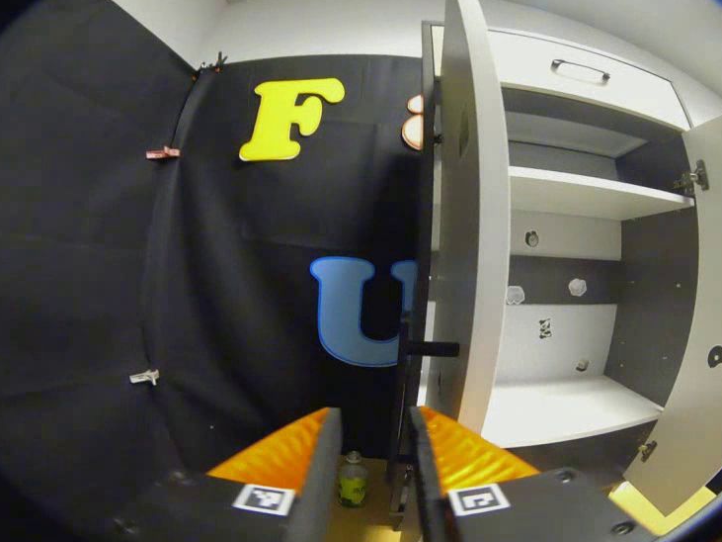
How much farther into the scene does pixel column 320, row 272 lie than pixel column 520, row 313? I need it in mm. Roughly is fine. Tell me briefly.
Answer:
The gap is 137 millimetres.
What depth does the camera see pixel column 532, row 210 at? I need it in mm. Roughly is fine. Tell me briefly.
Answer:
About 631 millimetres.
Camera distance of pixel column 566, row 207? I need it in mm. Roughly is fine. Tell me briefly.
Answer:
Close to 536 millimetres.
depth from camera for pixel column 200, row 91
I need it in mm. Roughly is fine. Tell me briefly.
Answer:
The camera is 795 millimetres from pixel column 200, row 91.
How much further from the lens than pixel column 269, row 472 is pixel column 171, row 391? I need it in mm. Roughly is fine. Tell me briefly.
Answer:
I'd say 707 millimetres.
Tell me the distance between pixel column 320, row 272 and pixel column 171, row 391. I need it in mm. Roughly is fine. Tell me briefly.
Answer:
638 millimetres
